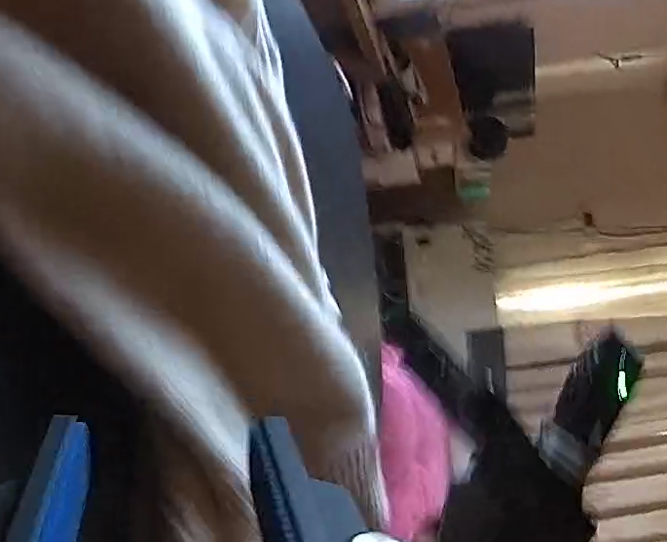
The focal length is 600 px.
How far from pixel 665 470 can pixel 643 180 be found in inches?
57.47

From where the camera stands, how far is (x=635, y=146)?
112.64 inches

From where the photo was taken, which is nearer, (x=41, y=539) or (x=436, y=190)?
(x=41, y=539)

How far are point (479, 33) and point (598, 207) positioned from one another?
118.6 centimetres

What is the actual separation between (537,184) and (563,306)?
2.018 ft

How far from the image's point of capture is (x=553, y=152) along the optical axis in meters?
2.93

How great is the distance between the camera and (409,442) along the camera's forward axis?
1.22 meters

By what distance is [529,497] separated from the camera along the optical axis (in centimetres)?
29.1

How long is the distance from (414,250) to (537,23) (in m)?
1.22

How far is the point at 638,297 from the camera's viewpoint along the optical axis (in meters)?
2.82

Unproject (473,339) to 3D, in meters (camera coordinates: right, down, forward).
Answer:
(0.693, 0.325, 2.869)

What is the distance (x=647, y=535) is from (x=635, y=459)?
41.8 cm

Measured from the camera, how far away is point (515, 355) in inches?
113.65

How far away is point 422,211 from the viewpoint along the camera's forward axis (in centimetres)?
290.0

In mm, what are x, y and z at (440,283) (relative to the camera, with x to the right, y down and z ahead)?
(527, 58, 2905)

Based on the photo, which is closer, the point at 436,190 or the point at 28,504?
the point at 28,504

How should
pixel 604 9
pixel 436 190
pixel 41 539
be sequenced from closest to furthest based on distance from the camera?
pixel 41 539
pixel 604 9
pixel 436 190

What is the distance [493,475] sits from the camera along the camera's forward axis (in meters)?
0.30

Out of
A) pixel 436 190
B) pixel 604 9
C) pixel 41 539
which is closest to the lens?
pixel 41 539

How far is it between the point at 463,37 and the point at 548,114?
87.3 centimetres

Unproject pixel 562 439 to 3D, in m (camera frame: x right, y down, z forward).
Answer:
(0.127, 0.087, 0.298)

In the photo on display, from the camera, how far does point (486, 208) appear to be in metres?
3.03
